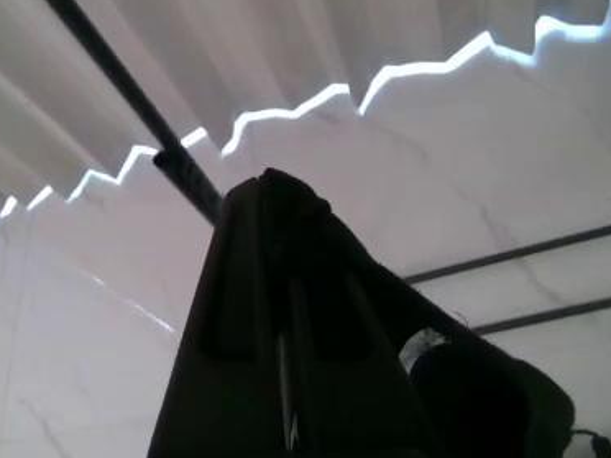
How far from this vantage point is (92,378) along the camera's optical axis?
4.334ft

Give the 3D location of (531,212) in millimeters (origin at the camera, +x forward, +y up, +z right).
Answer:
(1258, 38, 486)

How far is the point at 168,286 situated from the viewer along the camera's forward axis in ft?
4.565

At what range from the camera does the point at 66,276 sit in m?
1.489

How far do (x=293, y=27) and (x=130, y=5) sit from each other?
37.4 centimetres

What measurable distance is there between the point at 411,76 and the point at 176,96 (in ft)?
2.073

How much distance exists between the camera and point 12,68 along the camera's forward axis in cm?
117.5

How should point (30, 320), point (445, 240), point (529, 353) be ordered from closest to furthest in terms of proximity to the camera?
point (529, 353)
point (445, 240)
point (30, 320)

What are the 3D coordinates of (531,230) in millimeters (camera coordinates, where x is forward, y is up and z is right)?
(1238, -1, 477)

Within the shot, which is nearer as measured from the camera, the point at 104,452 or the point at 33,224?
the point at 104,452

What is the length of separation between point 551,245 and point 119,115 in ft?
3.529

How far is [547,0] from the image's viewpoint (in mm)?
1309

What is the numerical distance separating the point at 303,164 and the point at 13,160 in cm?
85.2

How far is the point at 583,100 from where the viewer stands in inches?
52.83

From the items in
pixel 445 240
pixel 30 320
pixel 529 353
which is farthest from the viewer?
pixel 30 320

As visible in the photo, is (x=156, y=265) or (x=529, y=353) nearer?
(x=529, y=353)

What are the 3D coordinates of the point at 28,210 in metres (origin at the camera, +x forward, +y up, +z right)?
(1.642, 0.058, -0.908)

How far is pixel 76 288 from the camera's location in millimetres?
1463

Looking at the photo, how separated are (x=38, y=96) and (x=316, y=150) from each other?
0.745m

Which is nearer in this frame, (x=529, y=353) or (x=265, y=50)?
(x=529, y=353)

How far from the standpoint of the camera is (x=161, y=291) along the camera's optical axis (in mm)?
1390

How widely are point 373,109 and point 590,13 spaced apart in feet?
1.745

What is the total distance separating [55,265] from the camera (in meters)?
1.518
